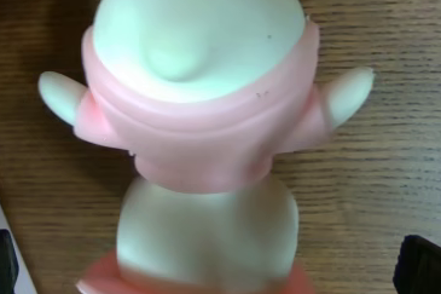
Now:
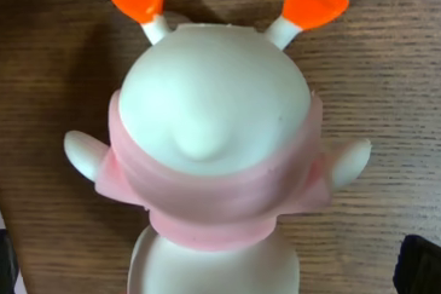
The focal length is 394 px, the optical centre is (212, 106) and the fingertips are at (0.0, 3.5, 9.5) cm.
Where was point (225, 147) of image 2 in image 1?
[205, 65]
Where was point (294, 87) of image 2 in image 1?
[285, 5]
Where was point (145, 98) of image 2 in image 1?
[118, 21]
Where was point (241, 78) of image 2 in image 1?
out of view
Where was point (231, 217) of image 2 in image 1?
[219, 152]
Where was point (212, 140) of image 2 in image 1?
[189, 58]
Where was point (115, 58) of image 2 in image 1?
out of view
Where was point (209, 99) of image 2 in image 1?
[186, 12]
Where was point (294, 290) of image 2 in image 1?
[292, 238]
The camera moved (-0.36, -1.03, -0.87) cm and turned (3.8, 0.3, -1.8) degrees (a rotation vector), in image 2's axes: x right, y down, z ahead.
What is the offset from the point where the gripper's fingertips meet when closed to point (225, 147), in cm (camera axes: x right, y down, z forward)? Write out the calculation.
Match in image 1: (205, 65)
Lens distortion: small
Corrected for the turn = (205, 65) rotated by (-3.8, -0.3, 1.8) degrees = (204, 91)
Shift in y = 91 - 147 = -56 px
Pixels from centre = 91 - 106 = -15 px
Depth = (focal length × move down - pixels from centre × move ahead) / shift = (394 × (-1.03) - (-15) × (-0.87)) / (-56) = (-405.82 - 13.05) / (-56) = -418.87 / (-56) = 7.5 cm
Right of the camera = (x - centre x) × depth / focal length = (225 - 212) × 7.5 / 394 = 0.2 cm
Down from the camera = (y - centre y) × depth / focal length = (147 - 106) × 7.5 / 394 = 0.8 cm
From the fingertips = (right, down, depth) - fingertips = (0.2, 0.8, 7.5) - (0.0, 3.5, 9.5) = (0.2, -2.7, -2.0) cm
Between the fingers? no
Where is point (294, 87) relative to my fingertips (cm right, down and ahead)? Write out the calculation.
Match in image 1: (285, 5)
Lens distortion: small
Corrected for the turn = (285, 5) rotated by (-3.8, -0.3, 1.8) degrees = (285, 35)
Shift in y = 35 - 87 = -52 px
Pixels from centre = 35 - 106 = -71 px
Depth = (focal length × move down - pixels from centre × move ahead) / shift = (394 × (-1.03) - (-71) × (-0.87)) / (-52) = (-405.82 - 61.77) / (-52) = -467.59 / (-52) = 9.0 cm
Right of the camera = (x - centre x) × depth / focal length = (294 - 212) × 9.0 / 394 = 1.9 cm
Down from the camera = (y - centre y) × depth / focal length = (87 - 106) × 9.0 / 394 = -0.4 cm
From the fingertips = (right, down, depth) - fingertips = (1.9, -0.4, 9.0) - (0.0, 3.5, 9.5) = (1.9, -3.9, -0.5) cm
Between the fingers? no
